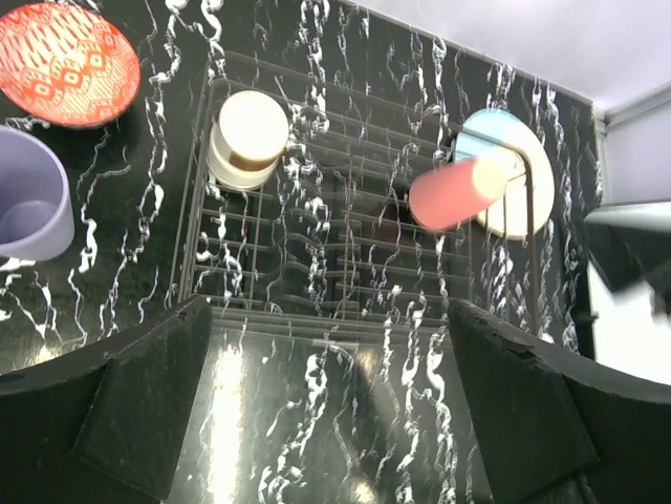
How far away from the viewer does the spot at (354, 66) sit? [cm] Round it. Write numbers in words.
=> Fifty-seven centimetres
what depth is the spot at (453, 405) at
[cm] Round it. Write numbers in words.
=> Fifty-four centimetres
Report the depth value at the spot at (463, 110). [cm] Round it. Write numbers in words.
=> Sixty-five centimetres
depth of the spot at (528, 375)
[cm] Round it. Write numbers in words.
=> Nine centimetres
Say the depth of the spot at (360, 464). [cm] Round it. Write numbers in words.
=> Forty-seven centimetres
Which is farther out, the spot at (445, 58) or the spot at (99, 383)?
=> The spot at (445, 58)
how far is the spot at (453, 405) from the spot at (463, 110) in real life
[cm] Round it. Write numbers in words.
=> Forty-four centimetres
